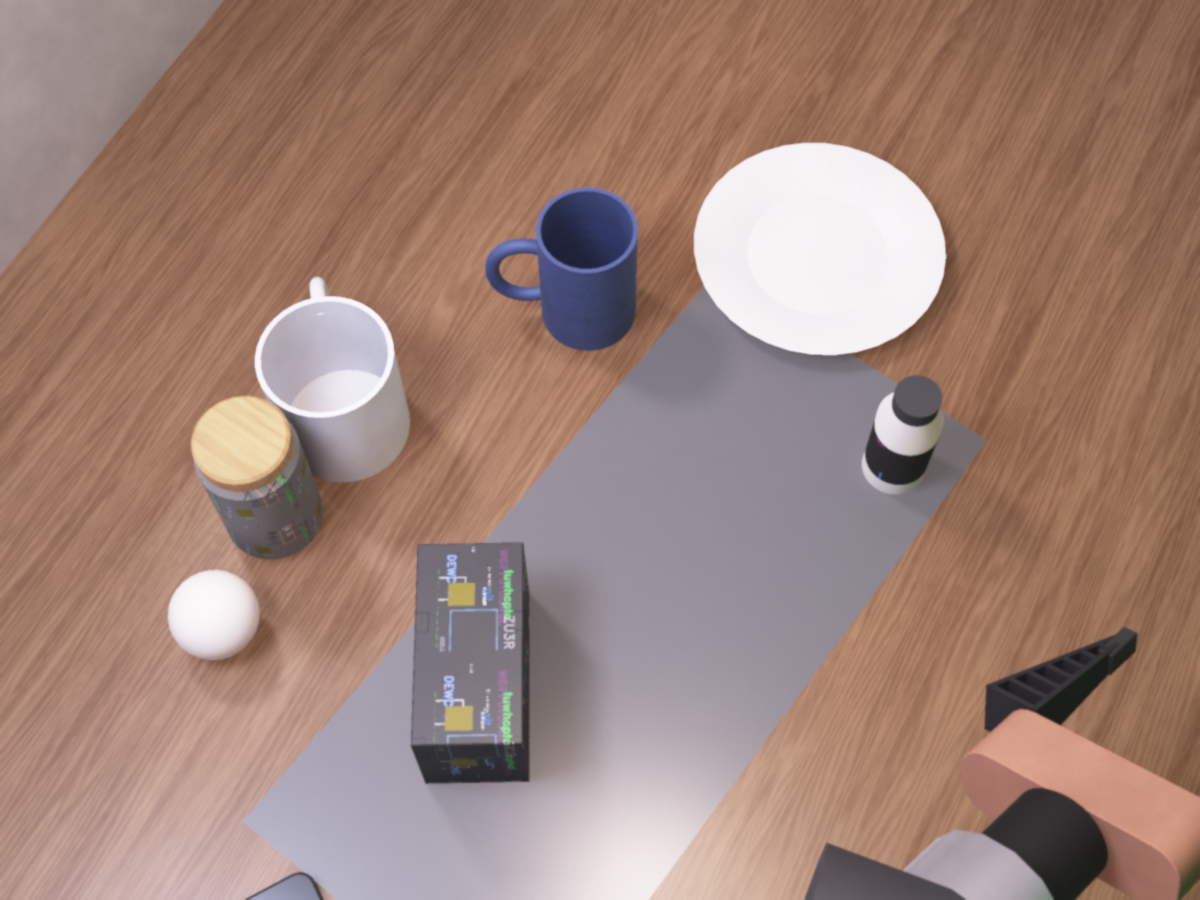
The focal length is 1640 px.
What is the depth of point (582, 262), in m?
1.174
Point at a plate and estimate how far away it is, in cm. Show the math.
Position in the image: (819, 248)
Edge pixels: (694, 243), (944, 253)
Size in the image = √((944 - 694)² + (253 - 243)²) = 250 px
Physical size ≈ 17.9 cm
Distance from the camera = focal length × physical size / size in the image = 1640 × 17.9 / 250 = 117.4 cm
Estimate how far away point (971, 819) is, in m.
1.012
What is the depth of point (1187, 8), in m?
1.293
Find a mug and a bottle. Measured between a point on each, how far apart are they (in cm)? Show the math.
Mug: at (334, 375), depth ≈ 114.7 cm
Bottle: at (904, 436), depth ≈ 104.0 cm
Offset in the image plane ≈ 38.1 cm
Depth offset = 114.7 - 104.0 = 10.7 cm
Distance = √(offset in the image plane² + depth offset²) = √(38.1² + 10.7²) = 39.6 cm
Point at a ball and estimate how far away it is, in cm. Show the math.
Position in the image: (213, 615)
Edge pixels: (173, 635), (254, 595)
Size in the image = √((254 - 173)² + (635 - 595)²) = 90 px
Physical size ≈ 5.5 cm
Distance from the camera = focal length × physical size / size in the image = 1640 × 5.5 / 90 = 100.2 cm
